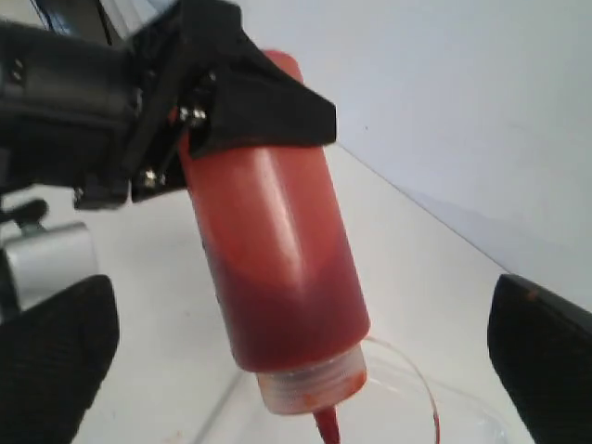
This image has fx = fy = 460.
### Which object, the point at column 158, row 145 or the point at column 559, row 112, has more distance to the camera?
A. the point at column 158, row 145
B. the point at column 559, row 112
B.

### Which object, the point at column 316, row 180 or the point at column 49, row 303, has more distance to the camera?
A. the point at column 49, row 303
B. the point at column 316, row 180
B.

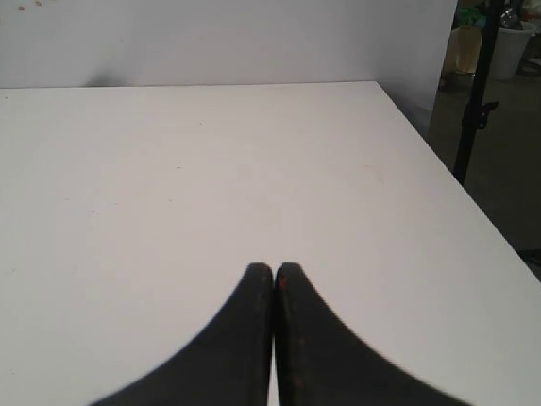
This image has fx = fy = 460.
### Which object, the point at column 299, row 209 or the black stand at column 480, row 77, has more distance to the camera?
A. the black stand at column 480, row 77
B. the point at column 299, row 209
A.

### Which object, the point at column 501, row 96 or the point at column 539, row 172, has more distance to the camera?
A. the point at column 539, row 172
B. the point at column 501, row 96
B.

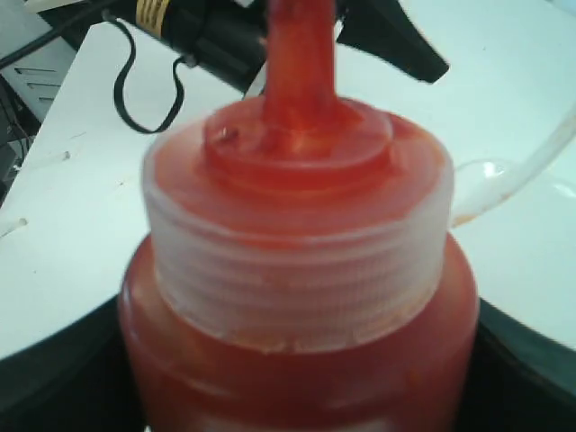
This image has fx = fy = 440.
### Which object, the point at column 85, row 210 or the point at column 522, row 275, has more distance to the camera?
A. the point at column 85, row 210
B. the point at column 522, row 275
A.

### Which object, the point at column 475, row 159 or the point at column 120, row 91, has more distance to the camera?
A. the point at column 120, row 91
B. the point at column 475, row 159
A.

